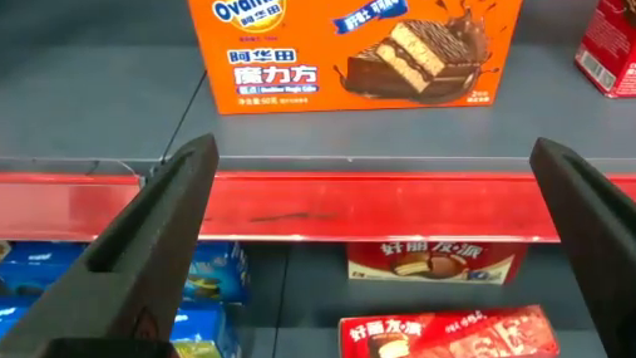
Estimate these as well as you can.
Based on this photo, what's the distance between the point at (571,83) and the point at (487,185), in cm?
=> roughly 12.3 cm
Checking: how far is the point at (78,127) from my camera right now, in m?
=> roughly 0.273 m
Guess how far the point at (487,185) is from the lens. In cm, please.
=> roughly 22.6 cm
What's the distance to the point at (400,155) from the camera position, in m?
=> roughly 0.235 m
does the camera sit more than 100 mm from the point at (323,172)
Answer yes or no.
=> yes
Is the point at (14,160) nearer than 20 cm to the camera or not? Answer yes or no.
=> no
